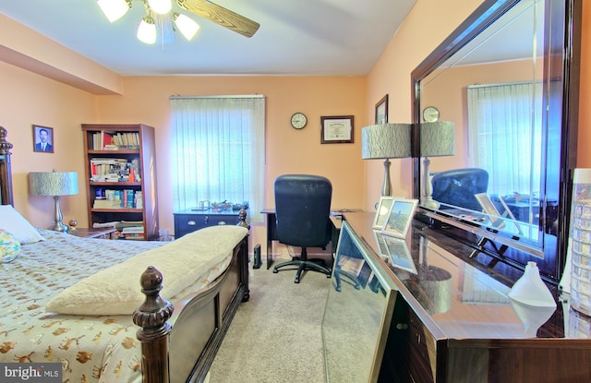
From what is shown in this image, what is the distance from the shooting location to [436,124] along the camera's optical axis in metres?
1.65

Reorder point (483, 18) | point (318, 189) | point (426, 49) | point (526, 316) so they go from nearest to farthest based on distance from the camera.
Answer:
point (526, 316) < point (483, 18) < point (426, 49) < point (318, 189)

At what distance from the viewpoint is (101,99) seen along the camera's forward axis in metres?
3.73

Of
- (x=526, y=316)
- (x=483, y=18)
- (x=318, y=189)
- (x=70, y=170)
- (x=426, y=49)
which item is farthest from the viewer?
(x=70, y=170)

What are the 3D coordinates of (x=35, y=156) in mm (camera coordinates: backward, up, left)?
(-2877, 361, 2672)

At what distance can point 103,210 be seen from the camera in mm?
3494

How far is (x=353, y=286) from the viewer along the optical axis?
5.07 feet

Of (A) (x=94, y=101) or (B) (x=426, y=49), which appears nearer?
(B) (x=426, y=49)

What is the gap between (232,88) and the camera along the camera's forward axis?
3.71 meters

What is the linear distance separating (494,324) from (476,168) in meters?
0.84

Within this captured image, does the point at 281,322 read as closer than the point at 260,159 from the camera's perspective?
Yes

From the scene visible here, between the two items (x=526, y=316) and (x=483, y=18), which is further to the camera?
(x=483, y=18)

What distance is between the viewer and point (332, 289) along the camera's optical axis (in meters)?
2.13

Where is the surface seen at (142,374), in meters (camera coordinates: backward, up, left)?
(-0.88, -0.57, 0.48)

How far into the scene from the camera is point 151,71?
352 cm

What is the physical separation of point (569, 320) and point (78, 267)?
85.1 inches

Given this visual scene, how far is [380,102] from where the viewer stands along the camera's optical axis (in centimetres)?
296

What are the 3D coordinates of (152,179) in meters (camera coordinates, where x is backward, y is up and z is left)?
(-3.70, 0.16, 1.89)

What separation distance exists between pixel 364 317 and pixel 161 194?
11.2 ft

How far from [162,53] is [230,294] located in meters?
2.60

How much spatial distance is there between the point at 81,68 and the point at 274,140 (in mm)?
2250

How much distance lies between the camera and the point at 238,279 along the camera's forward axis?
7.68 ft

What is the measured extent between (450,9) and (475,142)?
886 mm
